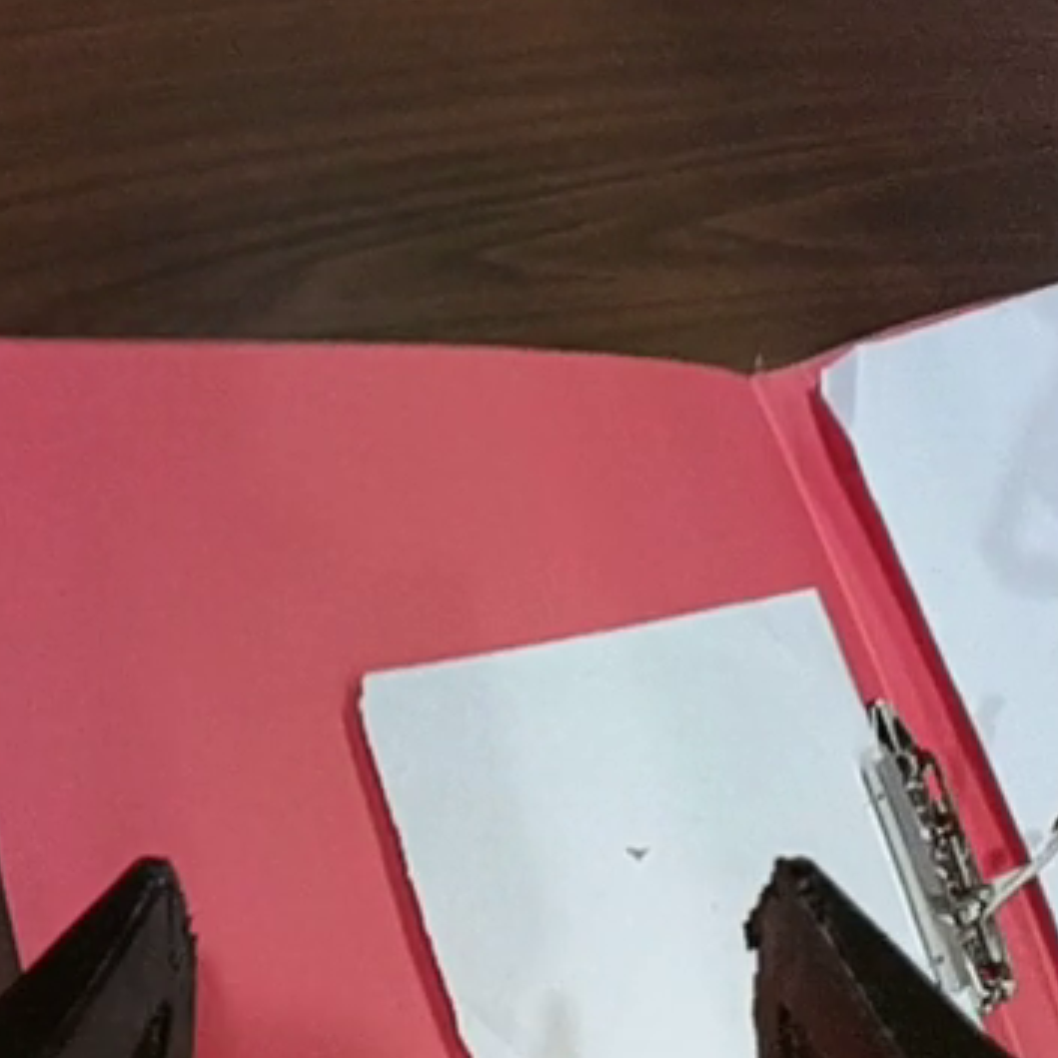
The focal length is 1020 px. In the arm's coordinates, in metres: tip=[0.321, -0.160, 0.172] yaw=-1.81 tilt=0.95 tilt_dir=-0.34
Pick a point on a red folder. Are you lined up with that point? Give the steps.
Red folder: pixel (211, 531)
Where the gripper would land if lowered straight down: (388, 908)
Gap right in the image ≈ -0.050 m
Gap up in the image ≈ 0.095 m
Image right, in the arm's axes = (cos(yaw), sin(yaw)) = (cos(-1.81), sin(-1.81)) = (-0.237, -0.972)
Image up, in the arm's axes = (-sin(yaw), cos(yaw)) = (0.972, -0.237)
Move = gap right × image right + gap up × image up = -0.050 × (-0.237, -0.972) + 0.095 × (0.972, -0.237) = (0.104, 0.026) m
Goal = tip + move = (0.321, -0.160) + (0.104, 0.026) = (0.425, -0.134) m
Distance to move = √(0.104² + 0.026²) = 0.107 m
Lined up (within 0.02 m)? 0.107 ≥ 0.02, so no
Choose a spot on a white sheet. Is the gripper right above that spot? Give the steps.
White sheet: pixel (603, 792)
Where the gripper would land if lowered straight down: (388, 908)
Gap right in the image ≈ 0.053 m
Gap up in the image ≈ 0.029 m
Image right, in the arm's axes = (cos(yaw), sin(yaw)) = (cos(-1.81), sin(-1.81)) = (-0.237, -0.972)
Image up, in the arm's axes = (-sin(yaw), cos(yaw)) = (0.972, -0.237)
Move = gap right × image right + gap up × image up = 0.053 × (-0.237, -0.972) + 0.029 × (0.972, -0.237) = (0.016, -0.058) m
Goal = tip + move = (0.321, -0.160) + (0.016, -0.058) = (0.337, -0.218) m
Distance to move = √(0.016² + (-0.058)²) = 0.060 m
Lined up (within 0.02 m)? 0.060 ≥ 0.02, so no
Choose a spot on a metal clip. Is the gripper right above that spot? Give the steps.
Metal clip: pixel (954, 900)
Where the gripper would land if lowered straight down: (388, 908)
Gap right in the image ≈ 0.151 m
Gap up in the image ≈ -0.007 m
Image right, in the arm's axes = (cos(yaw), sin(yaw)) = (cos(-1.81), sin(-1.81)) = (-0.237, -0.972)
Image up, in the arm's axes = (-sin(yaw), cos(yaw)) = (0.972, -0.237)
Move = gap right × image right + gap up × image up = 0.151 × (-0.237, -0.972) + (-0.007) × (0.972, -0.237) = (-0.043, -0.145) m
Goal = tip + move = (0.321, -0.160) + (-0.043, -0.145) = (0.278, -0.305) m
Distance to move = √((-0.043)² + (-0.145)²) = 0.151 m
Lined up (within 0.02 m)? 0.151 ≥ 0.02, so no
